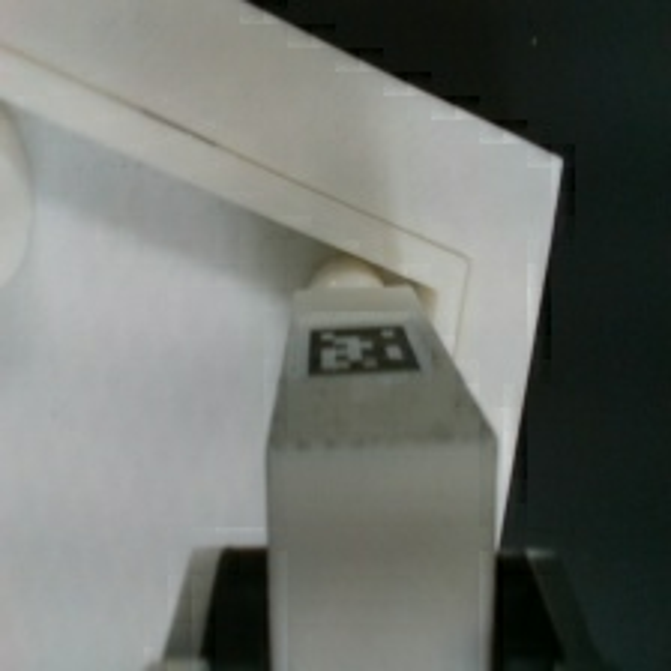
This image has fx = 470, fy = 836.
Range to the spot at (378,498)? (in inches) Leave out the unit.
2.4
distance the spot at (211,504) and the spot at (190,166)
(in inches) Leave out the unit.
2.7
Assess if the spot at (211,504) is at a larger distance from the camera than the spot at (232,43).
yes
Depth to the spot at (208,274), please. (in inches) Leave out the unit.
5.9
